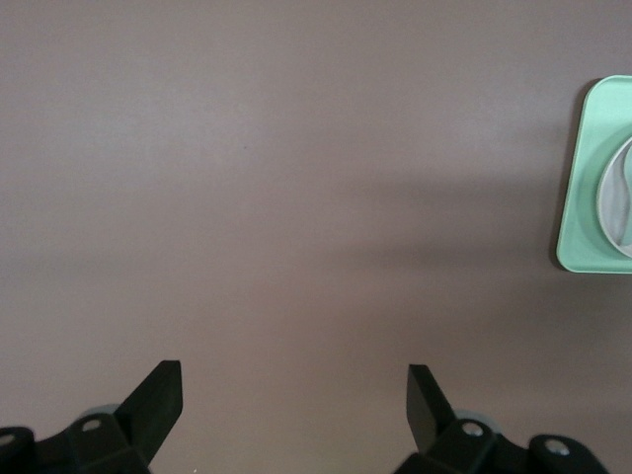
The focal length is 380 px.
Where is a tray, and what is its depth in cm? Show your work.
Location: (585, 249)
Endpoints: (594, 85), (594, 272)
Apparent span = 272 − 85 = 187 px
Physical span ≈ 25.6 cm
Distance from the camera = focal length × physical span ÷ apparent span = 380 × 25.6 ÷ 187 = 52.0 cm
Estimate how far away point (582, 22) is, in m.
0.482
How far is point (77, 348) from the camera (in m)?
0.541
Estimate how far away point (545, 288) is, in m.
0.554
